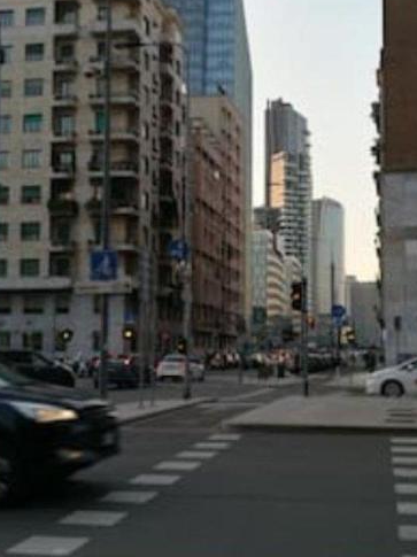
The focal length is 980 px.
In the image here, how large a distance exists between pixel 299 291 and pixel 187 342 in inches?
165

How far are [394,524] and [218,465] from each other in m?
4.39

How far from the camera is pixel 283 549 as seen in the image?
7.67m

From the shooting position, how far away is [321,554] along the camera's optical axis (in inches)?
296

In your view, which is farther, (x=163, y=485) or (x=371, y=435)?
(x=371, y=435)

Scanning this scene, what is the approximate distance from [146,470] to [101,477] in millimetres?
769

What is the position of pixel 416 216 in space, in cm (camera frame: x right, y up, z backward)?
(1081, 322, -5086)

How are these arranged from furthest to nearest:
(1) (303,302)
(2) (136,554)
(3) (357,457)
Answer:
(1) (303,302) → (3) (357,457) → (2) (136,554)

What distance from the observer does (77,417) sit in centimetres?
1019

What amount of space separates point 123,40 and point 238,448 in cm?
6961

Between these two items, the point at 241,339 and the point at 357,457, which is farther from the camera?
the point at 241,339

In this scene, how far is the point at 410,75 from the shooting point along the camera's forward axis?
52.1 m

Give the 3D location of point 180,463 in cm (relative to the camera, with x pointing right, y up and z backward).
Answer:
(-36, -245, -1302)

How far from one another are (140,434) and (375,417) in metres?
4.65

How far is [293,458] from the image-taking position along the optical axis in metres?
13.4

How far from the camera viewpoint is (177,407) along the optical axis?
2545 cm

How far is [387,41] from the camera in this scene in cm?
5285

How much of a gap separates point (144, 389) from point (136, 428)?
75.0 ft

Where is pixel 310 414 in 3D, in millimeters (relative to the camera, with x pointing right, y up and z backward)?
(2126, -2820, -20323)

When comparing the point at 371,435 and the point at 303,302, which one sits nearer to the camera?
the point at 371,435

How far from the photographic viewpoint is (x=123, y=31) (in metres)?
80.0

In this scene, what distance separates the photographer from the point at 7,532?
28.4 feet

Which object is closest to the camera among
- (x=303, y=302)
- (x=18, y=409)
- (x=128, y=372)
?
(x=18, y=409)
